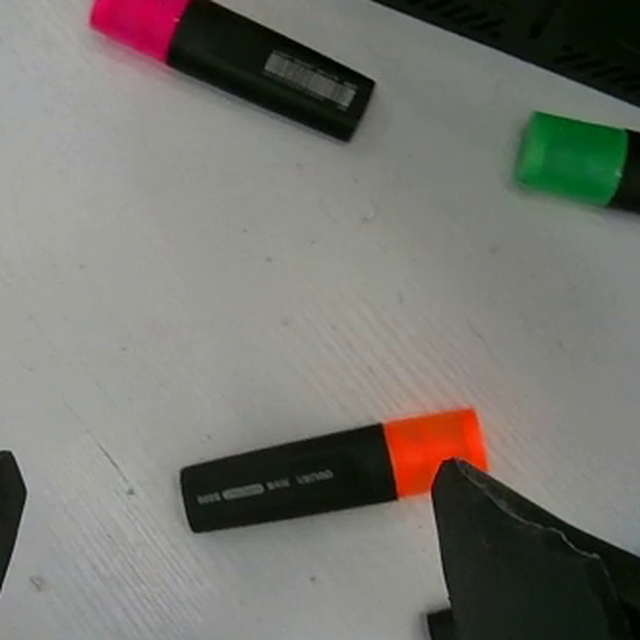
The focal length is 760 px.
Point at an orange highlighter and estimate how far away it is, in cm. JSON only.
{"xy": [376, 465], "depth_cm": 25.6}
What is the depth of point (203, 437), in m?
0.276
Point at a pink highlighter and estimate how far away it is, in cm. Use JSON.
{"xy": [194, 35], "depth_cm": 26.6}
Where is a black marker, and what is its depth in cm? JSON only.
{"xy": [594, 165], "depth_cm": 25.5}
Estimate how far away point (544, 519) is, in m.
0.110
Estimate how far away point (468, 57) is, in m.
0.276
